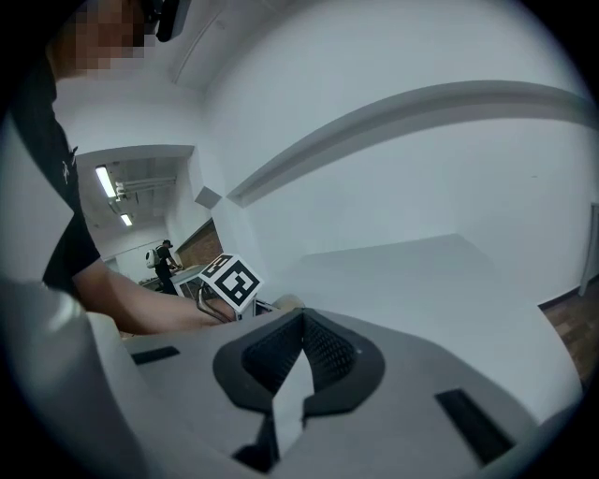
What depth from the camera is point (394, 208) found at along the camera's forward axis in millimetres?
688

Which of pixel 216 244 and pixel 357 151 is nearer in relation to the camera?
pixel 357 151

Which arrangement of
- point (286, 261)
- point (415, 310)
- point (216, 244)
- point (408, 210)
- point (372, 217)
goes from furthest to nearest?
point (216, 244) → point (286, 261) → point (372, 217) → point (408, 210) → point (415, 310)

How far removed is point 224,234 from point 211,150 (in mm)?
895

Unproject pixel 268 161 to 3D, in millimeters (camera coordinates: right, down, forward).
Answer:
(-230, -520, 860)

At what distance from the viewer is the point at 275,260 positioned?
4.352 ft

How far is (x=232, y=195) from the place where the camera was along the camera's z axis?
129.1 centimetres

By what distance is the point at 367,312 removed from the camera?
33.8 centimetres

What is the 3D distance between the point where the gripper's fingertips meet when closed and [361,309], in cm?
34.2

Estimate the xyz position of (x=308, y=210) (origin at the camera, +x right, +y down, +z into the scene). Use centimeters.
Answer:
(4.0, -20.6, 97.9)

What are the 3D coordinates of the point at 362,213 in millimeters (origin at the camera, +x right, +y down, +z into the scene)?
(355, -152, 793)

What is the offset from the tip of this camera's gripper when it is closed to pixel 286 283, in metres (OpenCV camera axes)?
(-0.072, 0.170, 0.580)

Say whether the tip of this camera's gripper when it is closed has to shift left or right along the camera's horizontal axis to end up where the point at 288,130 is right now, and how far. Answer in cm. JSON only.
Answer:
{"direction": "left", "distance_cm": 7.6}

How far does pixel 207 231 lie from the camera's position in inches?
81.89

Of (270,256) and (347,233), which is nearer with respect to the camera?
(347,233)

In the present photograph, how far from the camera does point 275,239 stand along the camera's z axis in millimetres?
1240

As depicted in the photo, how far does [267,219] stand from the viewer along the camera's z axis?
1226 millimetres

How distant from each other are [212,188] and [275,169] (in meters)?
0.659

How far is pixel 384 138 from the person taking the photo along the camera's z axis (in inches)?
23.56

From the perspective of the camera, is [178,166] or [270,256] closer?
[270,256]

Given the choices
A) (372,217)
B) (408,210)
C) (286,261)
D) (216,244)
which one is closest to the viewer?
(408,210)

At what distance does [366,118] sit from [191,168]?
1678 mm

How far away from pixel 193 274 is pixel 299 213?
84.16 inches

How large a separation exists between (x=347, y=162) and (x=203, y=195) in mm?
1361

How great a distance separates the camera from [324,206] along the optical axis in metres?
0.908

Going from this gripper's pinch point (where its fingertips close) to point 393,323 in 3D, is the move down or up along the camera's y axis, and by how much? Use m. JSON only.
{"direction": "down", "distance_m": 0.144}

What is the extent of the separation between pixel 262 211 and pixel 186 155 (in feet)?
3.713
